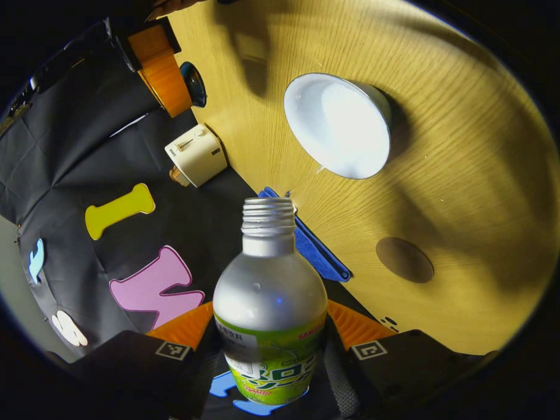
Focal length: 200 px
### Pixel (435, 226) and pixel (147, 233): distance? Report lengths in m. Tell me briefly.
Measured in 3D, the distance from pixel (435, 226) to pixel (147, 233) is 0.712 m.

### Need to know the nearer one: pixel (146, 279) or pixel (234, 312). Tell me briefly.
Measured from the camera, the closer of pixel (146, 279) and pixel (234, 312) is pixel (234, 312).

### What distance is pixel (147, 233) from the camera at? Report lengths in m. Tell me briefly.
The depth of pixel (147, 233) is 0.537 m.

